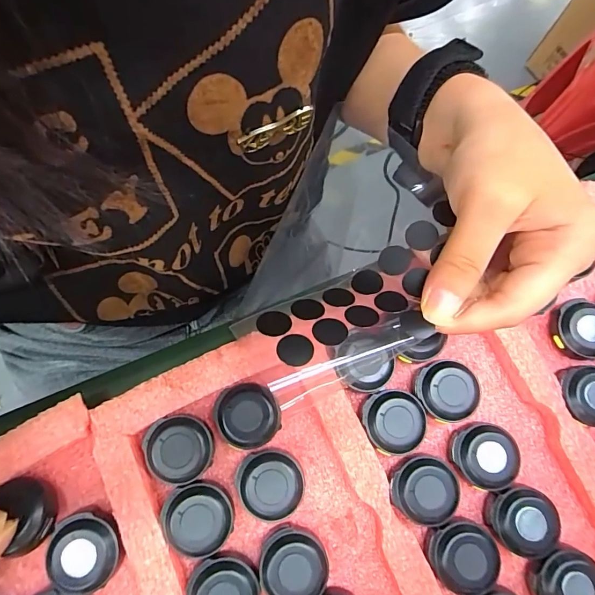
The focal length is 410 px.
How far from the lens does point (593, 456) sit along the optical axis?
0.192 m

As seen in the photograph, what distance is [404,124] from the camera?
0.715 feet

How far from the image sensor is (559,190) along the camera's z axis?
5.97 inches

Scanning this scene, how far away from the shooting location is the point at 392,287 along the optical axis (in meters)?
0.175

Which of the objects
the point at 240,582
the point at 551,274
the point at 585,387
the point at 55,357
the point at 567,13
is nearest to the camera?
the point at 551,274

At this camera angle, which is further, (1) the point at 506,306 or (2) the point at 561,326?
(2) the point at 561,326

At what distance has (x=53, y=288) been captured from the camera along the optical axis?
241 mm

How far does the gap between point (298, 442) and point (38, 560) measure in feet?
0.401

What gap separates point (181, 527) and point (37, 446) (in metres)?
0.072

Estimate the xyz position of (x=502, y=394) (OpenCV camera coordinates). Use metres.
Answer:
(0.104, 0.049, 0.206)

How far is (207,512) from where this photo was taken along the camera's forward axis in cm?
17.3

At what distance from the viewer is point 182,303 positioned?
0.271 m

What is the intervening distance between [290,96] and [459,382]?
0.489 ft

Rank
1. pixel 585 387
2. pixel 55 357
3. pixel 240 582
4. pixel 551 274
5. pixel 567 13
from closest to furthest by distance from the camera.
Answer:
pixel 551 274 < pixel 240 582 < pixel 585 387 < pixel 55 357 < pixel 567 13

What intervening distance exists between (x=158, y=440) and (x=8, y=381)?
0.307 meters

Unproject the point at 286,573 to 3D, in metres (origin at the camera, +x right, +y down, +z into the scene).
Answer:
(-0.004, 0.115, 0.169)

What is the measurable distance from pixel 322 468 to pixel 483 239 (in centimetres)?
12.4

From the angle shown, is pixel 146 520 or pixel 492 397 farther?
pixel 492 397

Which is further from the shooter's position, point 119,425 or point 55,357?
point 55,357

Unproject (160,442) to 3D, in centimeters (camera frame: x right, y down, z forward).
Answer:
(-6.0, 6.4, 17.8)

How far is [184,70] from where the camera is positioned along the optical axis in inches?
5.46

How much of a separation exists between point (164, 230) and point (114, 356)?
21.3 cm

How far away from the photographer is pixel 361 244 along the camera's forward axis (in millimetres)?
541
